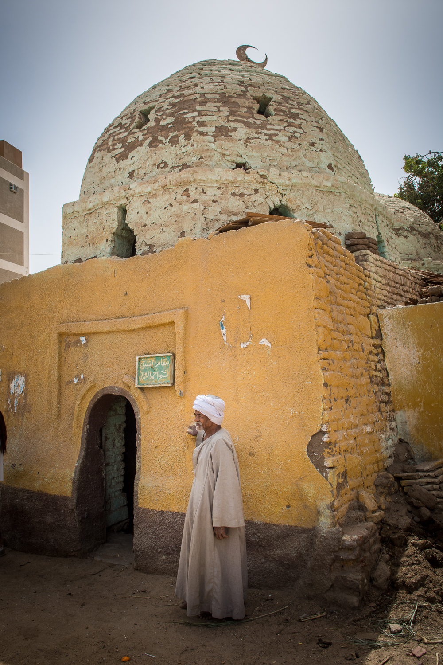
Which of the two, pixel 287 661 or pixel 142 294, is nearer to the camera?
pixel 287 661

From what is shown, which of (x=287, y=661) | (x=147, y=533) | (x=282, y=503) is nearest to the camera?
(x=287, y=661)

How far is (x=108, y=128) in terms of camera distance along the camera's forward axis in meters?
7.42

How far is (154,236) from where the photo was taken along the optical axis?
6164 millimetres

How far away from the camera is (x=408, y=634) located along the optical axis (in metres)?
2.77

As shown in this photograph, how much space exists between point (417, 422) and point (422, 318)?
1.09 meters

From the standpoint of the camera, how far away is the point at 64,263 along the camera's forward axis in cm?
686

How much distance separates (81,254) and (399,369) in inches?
196

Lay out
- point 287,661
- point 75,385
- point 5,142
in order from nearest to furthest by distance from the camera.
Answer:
point 287,661 → point 75,385 → point 5,142

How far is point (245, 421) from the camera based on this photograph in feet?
12.0

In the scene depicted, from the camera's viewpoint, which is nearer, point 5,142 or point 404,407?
point 404,407

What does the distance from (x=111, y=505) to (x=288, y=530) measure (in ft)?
9.84

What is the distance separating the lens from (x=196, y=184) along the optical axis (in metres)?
6.06

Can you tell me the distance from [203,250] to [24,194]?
15170mm

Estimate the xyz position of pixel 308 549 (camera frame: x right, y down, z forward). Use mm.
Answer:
(667, 1661, 3232)

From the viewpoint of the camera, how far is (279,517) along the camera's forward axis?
11.1 ft

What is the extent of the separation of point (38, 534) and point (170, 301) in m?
3.20

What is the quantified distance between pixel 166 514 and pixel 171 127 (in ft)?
18.1

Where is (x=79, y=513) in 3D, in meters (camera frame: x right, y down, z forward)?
(-1.61, 2.05, 4.77)

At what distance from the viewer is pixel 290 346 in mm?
3553

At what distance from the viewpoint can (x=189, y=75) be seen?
7.15 m

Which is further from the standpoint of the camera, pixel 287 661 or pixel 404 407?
pixel 404 407

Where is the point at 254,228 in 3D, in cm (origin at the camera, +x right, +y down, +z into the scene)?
(31, -96, 391)
